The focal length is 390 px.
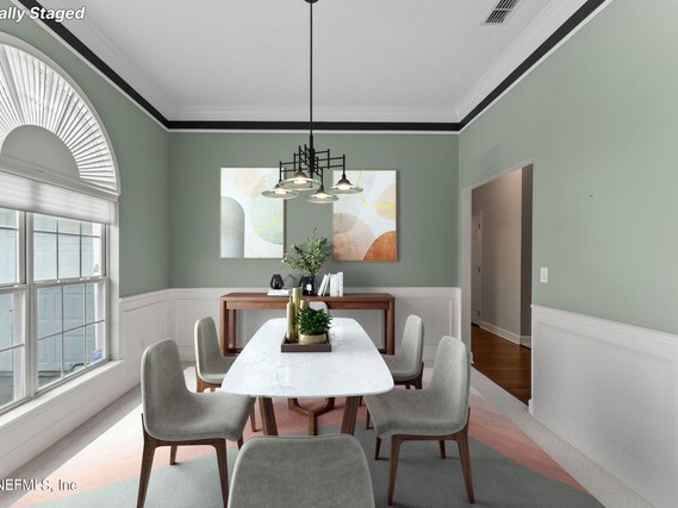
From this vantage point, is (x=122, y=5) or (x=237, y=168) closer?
(x=122, y=5)

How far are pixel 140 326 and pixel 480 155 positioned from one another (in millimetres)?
3769

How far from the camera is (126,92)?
342 cm

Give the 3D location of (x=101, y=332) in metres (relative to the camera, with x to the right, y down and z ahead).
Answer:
(-2.01, 0.67, 3.21)

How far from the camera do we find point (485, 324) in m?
6.68

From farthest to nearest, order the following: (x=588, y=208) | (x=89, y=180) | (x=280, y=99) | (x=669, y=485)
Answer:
(x=280, y=99), (x=89, y=180), (x=588, y=208), (x=669, y=485)

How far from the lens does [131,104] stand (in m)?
3.52

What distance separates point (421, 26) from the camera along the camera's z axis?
2820 millimetres

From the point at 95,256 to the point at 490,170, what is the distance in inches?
142

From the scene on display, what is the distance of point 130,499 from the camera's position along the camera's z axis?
6.42ft

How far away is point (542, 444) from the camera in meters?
2.60

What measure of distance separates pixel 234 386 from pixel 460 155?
383 cm

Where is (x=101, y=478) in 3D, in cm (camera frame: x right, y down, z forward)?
(-134, 127, 213)

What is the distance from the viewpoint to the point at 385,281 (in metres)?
4.50

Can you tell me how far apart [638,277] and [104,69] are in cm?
395

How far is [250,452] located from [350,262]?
3.46m

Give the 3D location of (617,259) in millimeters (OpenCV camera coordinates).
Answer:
(1561, 33, 2209)

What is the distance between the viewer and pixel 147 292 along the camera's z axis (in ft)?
12.7

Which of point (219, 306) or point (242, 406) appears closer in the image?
point (242, 406)

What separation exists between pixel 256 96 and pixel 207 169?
1.01 m

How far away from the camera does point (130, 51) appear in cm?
312

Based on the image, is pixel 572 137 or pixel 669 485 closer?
pixel 669 485

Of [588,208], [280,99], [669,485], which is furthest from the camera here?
[280,99]
